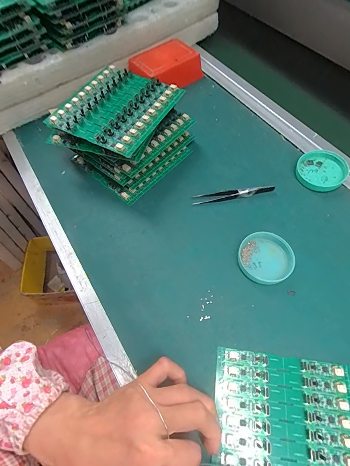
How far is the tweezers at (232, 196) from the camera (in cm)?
35.8
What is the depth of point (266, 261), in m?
0.301
